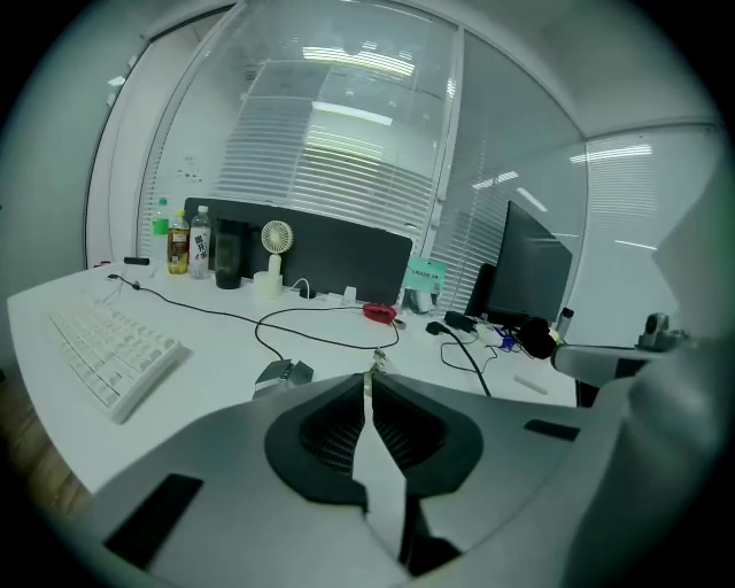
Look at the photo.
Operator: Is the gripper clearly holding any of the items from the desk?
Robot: No, it doesn't appear to be holding any of the desk items.
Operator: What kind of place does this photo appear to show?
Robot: It shows an office with a white desk in front of glass panels and blinds.
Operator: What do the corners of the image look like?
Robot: The corners are black, as the wide fisheye view leaves a dark rounded border.
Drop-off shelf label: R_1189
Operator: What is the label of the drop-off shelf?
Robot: The drop-off shelf label is R_1189.
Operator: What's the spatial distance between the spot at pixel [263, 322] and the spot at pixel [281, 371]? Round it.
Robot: 19 centimeters
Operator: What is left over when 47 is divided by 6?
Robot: The remainder is 5, since 6 times 7 is 42.
